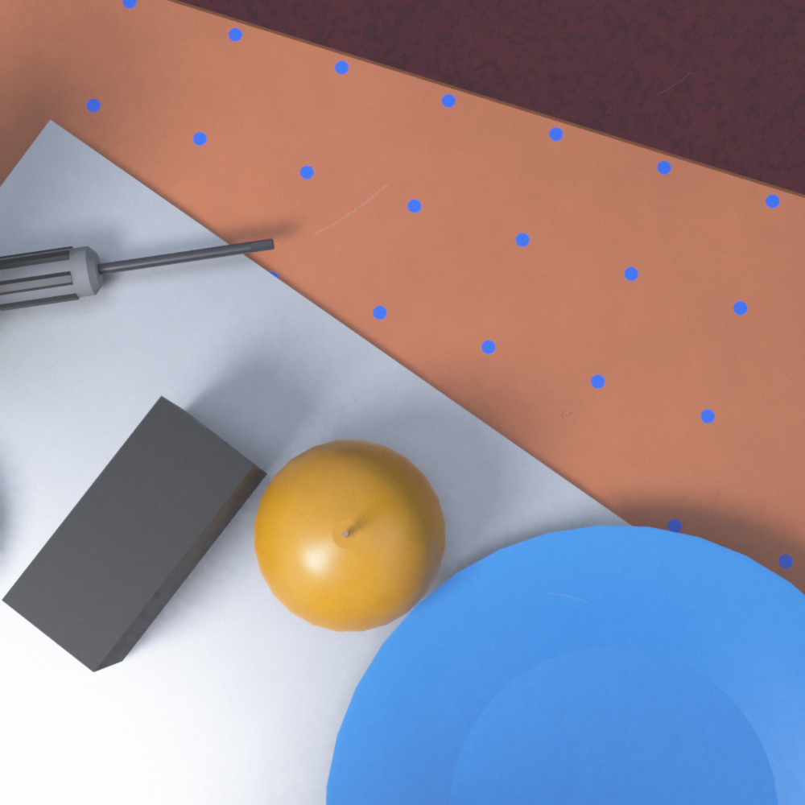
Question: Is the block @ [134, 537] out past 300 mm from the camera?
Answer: yes

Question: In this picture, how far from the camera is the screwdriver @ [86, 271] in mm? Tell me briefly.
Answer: Seen from the camera, the screwdriver @ [86, 271] lies at a depth of 638 mm.

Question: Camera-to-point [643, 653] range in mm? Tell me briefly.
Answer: Relative to the camera, point [643, 653] sits at a depth of 639 mm.

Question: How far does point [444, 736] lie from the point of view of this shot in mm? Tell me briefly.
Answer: In camera coordinates, point [444, 736] has a depth of 633 mm.

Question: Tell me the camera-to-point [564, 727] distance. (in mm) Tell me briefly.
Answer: The estimated depth of point [564, 727] from the camera is 636 mm.

